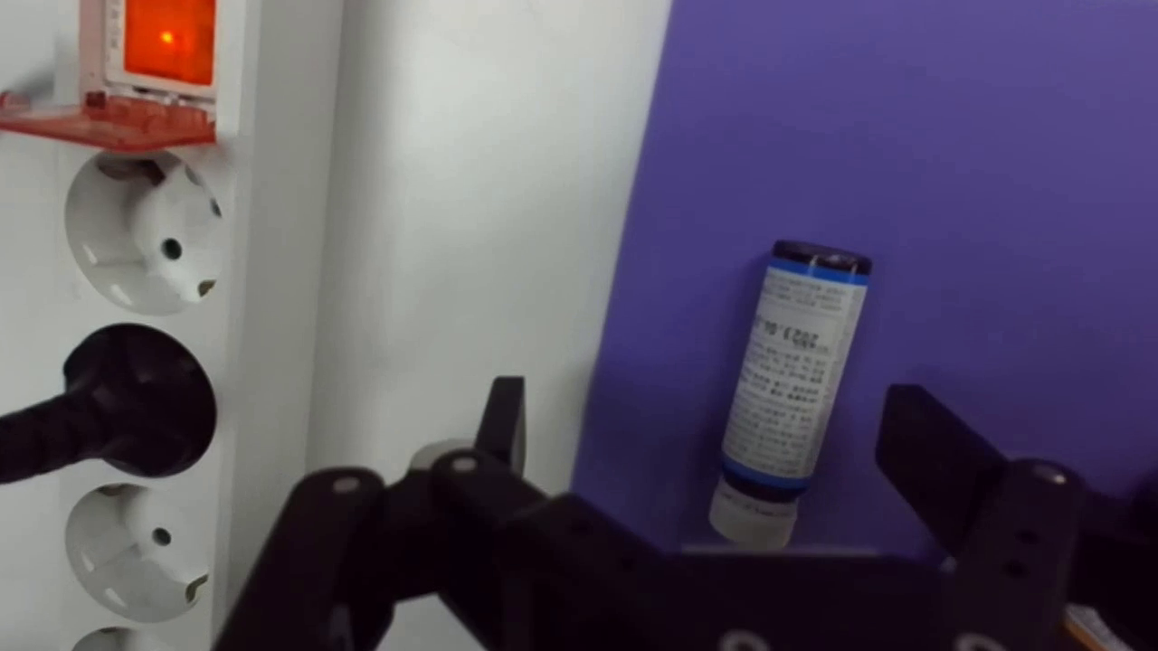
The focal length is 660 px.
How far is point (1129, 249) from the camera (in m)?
0.167
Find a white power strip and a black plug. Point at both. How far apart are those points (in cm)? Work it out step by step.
White power strip: pixel (183, 254), depth ~ 17.3 cm
Black plug: pixel (130, 417), depth ~ 15.0 cm
Gap in the image plane ~ 3.9 cm
Depth gap = 17.3 - 15.0 = 2.3 cm
Straight-line distance = sqrt(gap in the image plane**2 + depth gap**2) = sqrt(3.9**2 + 2.3**2) = 4.5 cm
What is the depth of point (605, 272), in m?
0.184
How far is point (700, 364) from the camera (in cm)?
18.5
